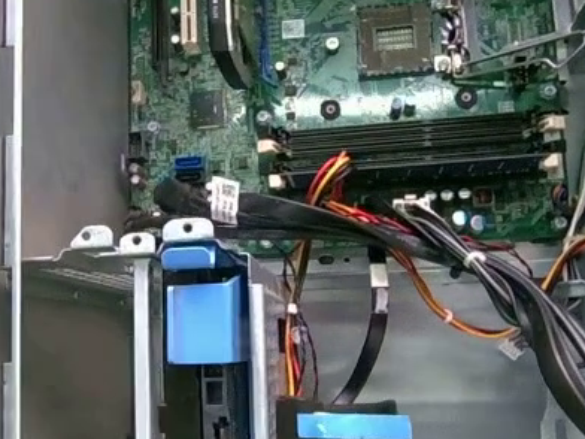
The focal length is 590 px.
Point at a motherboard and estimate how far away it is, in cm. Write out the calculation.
Pixel: (408, 51)
Edges: (131, 83), (563, 86)
Size in pixels = sqrt((563 - 131)^2 + (86 - 83)^2) = 432 px
True size: about 24.5 cm
Depth = focal length * true size / size in pixels = 590 * 24.5 / 432 = 33.5 cm
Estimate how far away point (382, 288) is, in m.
0.279
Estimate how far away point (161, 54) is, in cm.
34.8
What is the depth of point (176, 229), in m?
0.197
